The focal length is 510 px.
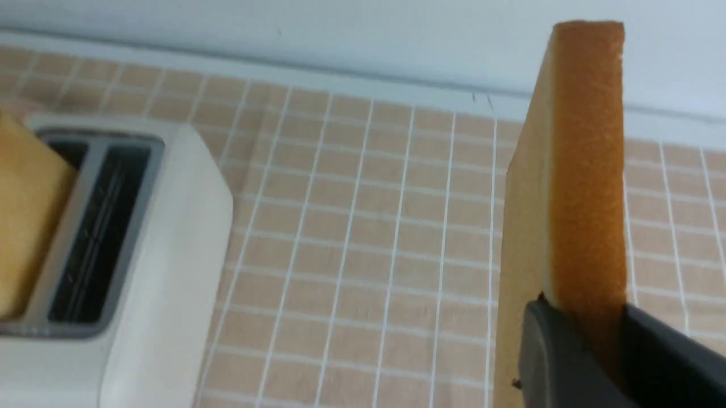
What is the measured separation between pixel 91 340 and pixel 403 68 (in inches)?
17.40

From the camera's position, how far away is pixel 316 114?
1.912 ft

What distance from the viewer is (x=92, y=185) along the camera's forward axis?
13.27 inches

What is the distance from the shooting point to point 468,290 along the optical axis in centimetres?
49.6

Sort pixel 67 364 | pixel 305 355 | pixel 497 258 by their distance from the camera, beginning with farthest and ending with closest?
pixel 497 258
pixel 305 355
pixel 67 364

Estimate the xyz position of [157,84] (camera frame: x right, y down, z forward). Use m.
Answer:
(-0.247, -0.148, 0.589)

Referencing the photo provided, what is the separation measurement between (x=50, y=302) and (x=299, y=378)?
213 millimetres

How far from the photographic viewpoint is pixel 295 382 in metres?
0.447

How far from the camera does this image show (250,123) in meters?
0.572

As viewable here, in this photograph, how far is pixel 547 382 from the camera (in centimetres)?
8.4

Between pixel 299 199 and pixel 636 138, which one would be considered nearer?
pixel 299 199

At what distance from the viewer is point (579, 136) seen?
0.102 m

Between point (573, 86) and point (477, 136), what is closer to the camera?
point (573, 86)

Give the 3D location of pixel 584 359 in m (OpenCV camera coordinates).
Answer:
(0.036, 0.025, 0.088)

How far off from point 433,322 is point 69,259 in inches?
11.83

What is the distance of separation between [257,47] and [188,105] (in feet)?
0.353

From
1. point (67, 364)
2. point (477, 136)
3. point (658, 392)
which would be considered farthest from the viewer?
point (477, 136)

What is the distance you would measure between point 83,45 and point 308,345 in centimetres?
45.2

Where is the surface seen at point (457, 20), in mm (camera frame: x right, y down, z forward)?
(88, -204, 544)

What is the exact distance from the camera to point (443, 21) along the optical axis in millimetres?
546

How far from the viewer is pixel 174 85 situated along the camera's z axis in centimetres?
59.0

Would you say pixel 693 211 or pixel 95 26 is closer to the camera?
pixel 693 211

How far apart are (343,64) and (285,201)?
19.3 cm
